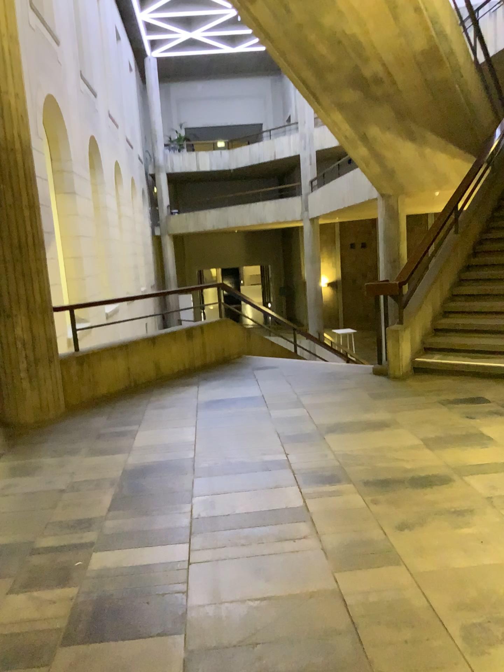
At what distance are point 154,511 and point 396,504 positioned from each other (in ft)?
4.08

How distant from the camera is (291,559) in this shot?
241 centimetres

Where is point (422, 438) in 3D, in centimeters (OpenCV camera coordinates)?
(114, 73, 369)

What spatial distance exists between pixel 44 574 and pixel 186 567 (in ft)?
2.02

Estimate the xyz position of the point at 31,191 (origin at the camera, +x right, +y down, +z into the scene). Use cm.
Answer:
(-177, -110, 450)

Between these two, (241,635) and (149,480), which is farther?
(149,480)

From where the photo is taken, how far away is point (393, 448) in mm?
3559

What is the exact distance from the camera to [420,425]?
13.0 feet

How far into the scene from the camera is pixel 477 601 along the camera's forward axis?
81.0 inches

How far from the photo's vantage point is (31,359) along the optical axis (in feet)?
15.1

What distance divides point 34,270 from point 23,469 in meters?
1.70

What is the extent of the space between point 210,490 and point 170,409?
1.67m

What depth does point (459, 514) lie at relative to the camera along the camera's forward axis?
2693 mm

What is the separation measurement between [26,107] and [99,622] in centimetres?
398

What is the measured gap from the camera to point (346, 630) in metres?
1.95

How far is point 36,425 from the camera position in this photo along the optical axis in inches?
183

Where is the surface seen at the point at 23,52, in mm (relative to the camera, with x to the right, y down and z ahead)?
(-1855, -2254, 4562)

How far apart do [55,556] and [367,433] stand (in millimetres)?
2176

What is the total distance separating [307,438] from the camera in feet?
12.6

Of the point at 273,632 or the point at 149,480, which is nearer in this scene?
the point at 273,632
